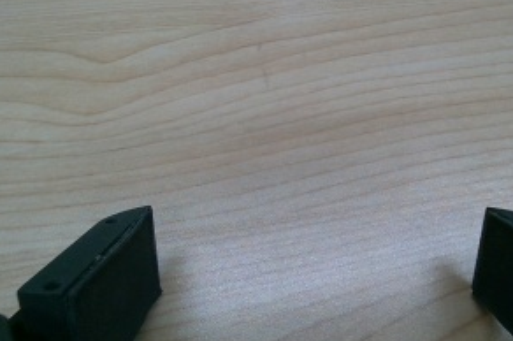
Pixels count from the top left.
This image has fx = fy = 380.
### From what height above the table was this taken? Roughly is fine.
109 mm.

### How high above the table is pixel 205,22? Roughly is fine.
0 mm.

